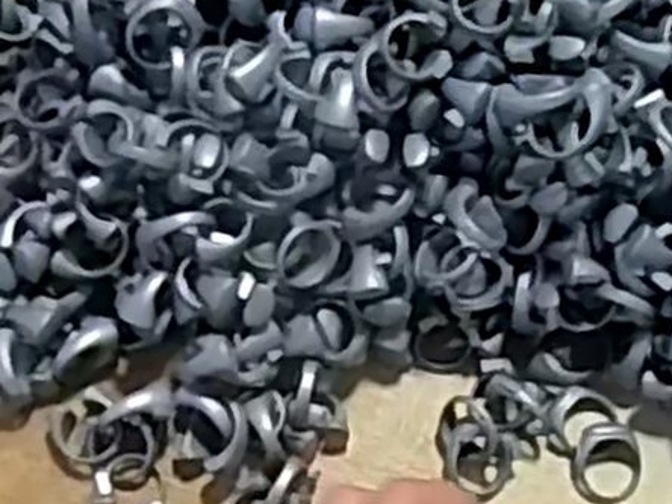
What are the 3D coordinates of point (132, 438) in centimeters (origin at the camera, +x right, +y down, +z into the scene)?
(-6.5, 6.0, 37.9)

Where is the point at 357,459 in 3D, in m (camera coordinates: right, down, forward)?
(0.007, 0.068, 0.387)

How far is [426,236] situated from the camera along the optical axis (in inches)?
15.07

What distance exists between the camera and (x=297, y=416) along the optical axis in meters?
0.38

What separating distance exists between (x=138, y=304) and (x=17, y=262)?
47 millimetres

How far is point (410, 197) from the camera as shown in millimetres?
374

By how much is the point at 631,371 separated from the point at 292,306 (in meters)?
0.11

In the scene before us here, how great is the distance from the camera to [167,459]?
1.261 ft

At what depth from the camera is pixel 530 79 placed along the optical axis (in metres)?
0.36

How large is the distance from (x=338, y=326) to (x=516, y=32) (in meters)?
0.11

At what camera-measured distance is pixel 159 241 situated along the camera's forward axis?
0.38 m

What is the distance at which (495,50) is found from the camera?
0.36m

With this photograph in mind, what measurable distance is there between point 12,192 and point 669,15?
0.728 feet

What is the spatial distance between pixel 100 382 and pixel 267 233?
0.08 metres

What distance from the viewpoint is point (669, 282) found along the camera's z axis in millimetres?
361

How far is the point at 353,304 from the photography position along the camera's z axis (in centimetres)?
38.2

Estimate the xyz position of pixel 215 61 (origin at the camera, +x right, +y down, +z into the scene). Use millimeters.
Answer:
(-37, -59, 371)

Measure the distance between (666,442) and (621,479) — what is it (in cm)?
2.1
